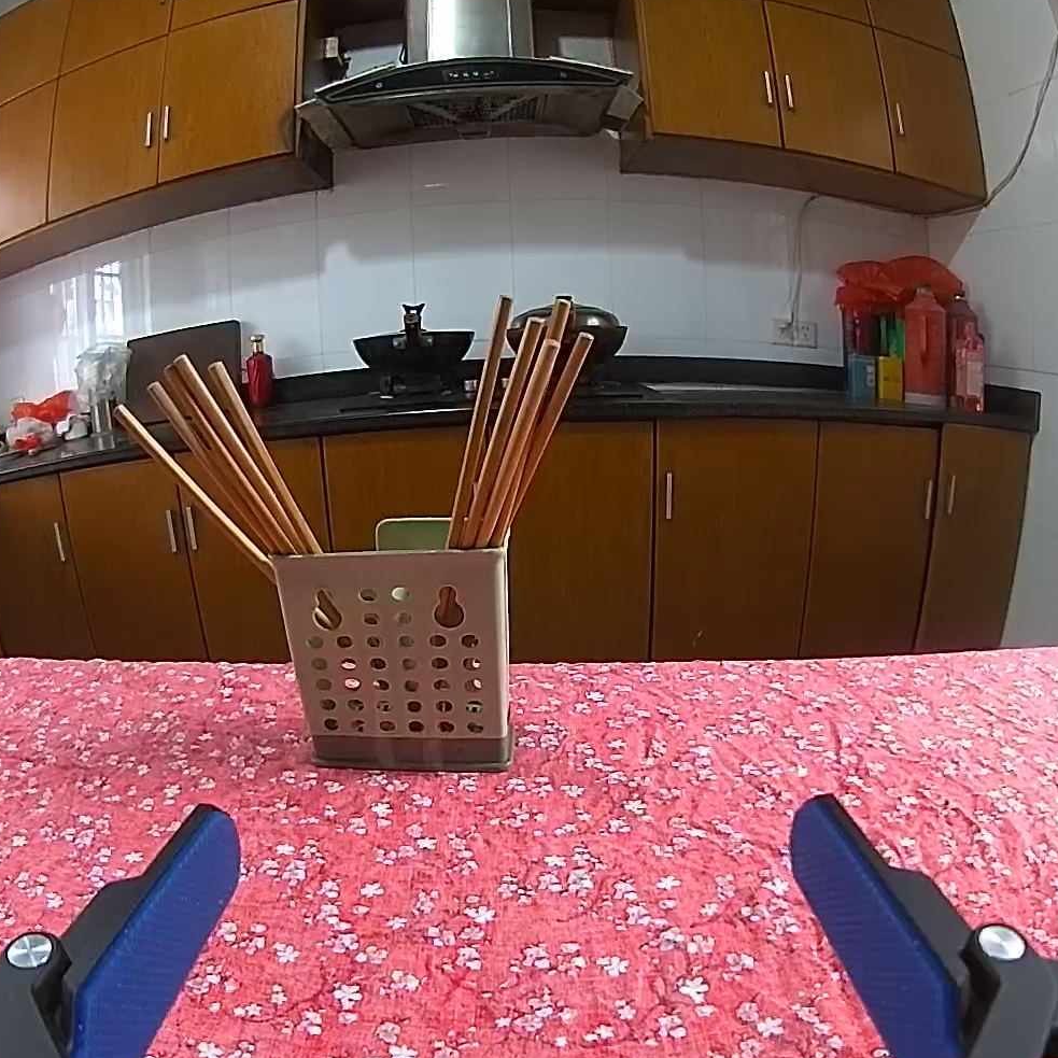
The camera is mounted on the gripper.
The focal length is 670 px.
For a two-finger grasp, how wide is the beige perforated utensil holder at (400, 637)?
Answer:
12.7 centimetres
